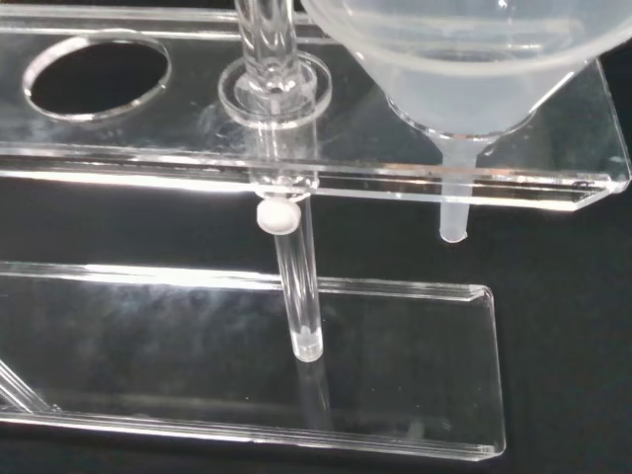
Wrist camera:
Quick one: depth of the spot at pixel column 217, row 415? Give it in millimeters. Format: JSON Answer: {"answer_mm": 305}
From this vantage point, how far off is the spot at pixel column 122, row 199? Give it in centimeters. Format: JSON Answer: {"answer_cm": 40.7}
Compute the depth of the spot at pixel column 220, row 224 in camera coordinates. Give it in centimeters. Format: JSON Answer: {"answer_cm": 38.8}
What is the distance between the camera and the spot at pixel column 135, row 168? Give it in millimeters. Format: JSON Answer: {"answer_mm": 168}
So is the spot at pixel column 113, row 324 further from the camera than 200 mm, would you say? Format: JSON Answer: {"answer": true}
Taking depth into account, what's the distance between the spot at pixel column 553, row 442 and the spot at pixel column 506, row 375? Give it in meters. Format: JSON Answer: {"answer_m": 0.038}
